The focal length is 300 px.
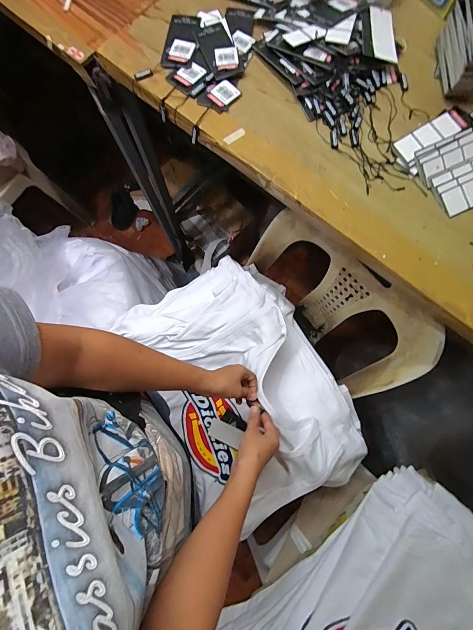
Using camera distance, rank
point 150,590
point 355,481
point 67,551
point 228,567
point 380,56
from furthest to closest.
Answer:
point 355,481
point 380,56
point 228,567
point 150,590
point 67,551

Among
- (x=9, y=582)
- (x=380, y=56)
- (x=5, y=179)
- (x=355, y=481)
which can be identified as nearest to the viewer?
(x=9, y=582)

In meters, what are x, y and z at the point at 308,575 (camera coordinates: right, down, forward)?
(0.126, 0.458, 0.532)

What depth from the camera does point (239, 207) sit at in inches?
45.08

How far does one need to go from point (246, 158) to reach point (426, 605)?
691 mm

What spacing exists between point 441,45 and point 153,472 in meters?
0.721

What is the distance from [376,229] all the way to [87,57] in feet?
1.772

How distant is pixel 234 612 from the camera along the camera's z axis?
0.611 m

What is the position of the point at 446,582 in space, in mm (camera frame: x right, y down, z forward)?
(291, 371, 420)

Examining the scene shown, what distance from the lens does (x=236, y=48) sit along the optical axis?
0.476 m

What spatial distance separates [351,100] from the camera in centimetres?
45.9

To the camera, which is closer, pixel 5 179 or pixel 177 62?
pixel 177 62

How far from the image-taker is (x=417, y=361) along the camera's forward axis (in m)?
0.520

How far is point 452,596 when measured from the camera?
0.420m

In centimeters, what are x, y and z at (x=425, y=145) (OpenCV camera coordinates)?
(26.9, -24.3, 43.3)

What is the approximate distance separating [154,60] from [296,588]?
91.4cm

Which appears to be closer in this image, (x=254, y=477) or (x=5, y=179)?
(x=254, y=477)

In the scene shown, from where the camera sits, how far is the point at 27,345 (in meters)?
0.259

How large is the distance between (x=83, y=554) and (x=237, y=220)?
1087 mm

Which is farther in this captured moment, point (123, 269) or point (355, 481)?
point (123, 269)

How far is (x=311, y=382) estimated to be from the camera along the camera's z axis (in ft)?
2.035

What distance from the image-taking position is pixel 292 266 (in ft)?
4.501

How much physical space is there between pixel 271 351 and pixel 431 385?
58.9 centimetres
